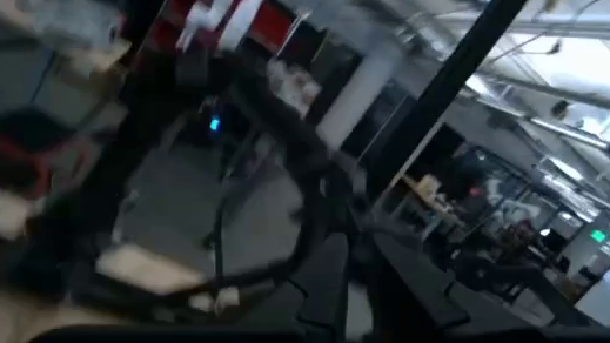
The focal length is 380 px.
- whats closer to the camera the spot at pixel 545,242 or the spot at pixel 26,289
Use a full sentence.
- For the spot at pixel 545,242 versus the spot at pixel 26,289, closer to the camera is the spot at pixel 26,289.
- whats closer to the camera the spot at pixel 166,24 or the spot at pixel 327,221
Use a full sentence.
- For the spot at pixel 166,24 versus the spot at pixel 327,221, closer to the camera is the spot at pixel 327,221.
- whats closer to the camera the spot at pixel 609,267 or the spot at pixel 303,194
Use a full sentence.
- For the spot at pixel 609,267 versus the spot at pixel 303,194, closer to the camera is the spot at pixel 303,194.
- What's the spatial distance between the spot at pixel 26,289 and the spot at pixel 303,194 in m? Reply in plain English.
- Straight-line distance, the spot at pixel 26,289 to the spot at pixel 303,194: 0.46 meters.
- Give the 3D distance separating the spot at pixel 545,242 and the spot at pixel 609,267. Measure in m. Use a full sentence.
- In the real scene, the spot at pixel 545,242 and the spot at pixel 609,267 are separated by 0.75 meters, point to point.
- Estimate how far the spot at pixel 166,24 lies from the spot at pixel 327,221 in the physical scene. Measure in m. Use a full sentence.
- The vector from the spot at pixel 327,221 to the spot at pixel 166,24 has a length of 3.89 meters.
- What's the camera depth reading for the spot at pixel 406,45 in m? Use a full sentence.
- The depth at the spot at pixel 406,45 is 5.35 meters.
